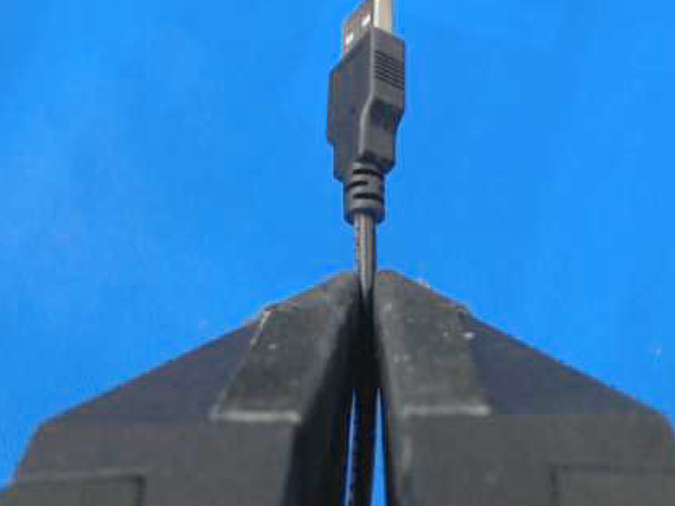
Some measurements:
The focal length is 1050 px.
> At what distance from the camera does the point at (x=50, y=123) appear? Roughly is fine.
31 centimetres
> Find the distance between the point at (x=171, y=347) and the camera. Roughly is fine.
27 centimetres
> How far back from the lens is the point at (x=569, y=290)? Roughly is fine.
29 centimetres
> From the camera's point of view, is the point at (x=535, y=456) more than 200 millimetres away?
no
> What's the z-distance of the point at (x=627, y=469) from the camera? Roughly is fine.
8 centimetres
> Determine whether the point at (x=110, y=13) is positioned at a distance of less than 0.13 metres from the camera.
no
